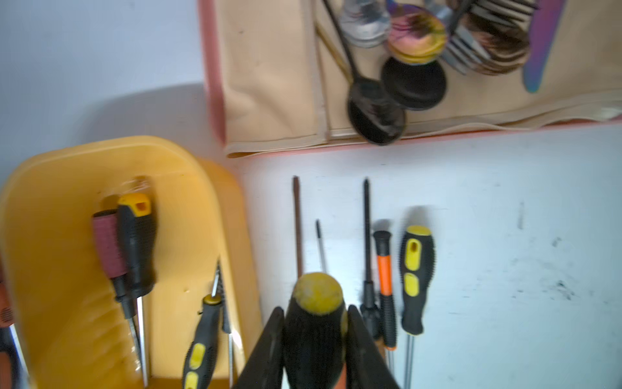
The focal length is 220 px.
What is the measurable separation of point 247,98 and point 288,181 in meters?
0.072

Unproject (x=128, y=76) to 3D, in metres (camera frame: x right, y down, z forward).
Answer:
(-0.170, -0.101, 0.201)

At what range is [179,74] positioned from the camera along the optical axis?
196mm

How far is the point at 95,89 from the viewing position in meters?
0.205

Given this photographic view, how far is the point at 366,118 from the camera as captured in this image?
0.163 metres

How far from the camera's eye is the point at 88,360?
18.3 centimetres

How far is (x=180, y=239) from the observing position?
20.6cm

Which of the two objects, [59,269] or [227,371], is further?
[227,371]

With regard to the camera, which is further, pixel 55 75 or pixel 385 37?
pixel 55 75

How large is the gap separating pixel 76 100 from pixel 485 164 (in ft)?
1.224

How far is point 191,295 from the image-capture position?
0.686 ft

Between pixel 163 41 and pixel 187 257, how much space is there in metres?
0.185

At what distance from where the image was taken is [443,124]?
171 millimetres

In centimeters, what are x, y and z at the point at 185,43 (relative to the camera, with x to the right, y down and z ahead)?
(-11.2, -12.4, 19.4)

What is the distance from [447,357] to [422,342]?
0.080 feet

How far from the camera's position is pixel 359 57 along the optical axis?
176mm

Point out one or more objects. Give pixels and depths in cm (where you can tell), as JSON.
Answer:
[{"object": "black-and-yellow screwdriver", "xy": [316, 333], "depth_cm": 7.3}, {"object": "box", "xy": [50, 236]}]
